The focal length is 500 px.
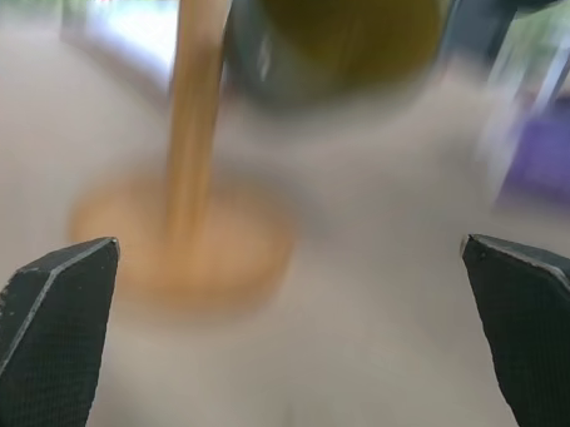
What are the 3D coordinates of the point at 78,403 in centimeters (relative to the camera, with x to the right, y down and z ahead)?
(-3.2, 3.0, 7.3)

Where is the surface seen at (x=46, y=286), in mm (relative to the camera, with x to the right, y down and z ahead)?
(-33, 10, 66)

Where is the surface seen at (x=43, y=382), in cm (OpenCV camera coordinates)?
(-3.2, 2.3, 6.3)

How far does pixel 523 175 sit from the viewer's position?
1.274 ft

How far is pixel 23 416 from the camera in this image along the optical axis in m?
0.058

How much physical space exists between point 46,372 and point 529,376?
0.234ft

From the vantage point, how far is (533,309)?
0.257ft

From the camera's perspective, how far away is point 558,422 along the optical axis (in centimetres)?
7.1

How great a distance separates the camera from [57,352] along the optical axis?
0.220 feet

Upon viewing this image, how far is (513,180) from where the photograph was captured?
1.289 ft

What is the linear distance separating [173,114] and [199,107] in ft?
0.045

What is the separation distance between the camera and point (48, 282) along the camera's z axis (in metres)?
0.066

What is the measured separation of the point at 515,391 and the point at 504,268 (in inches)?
0.79

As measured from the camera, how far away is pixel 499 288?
8.9 centimetres

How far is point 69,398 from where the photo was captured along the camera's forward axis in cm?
7.0

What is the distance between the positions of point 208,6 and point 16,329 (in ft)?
0.524
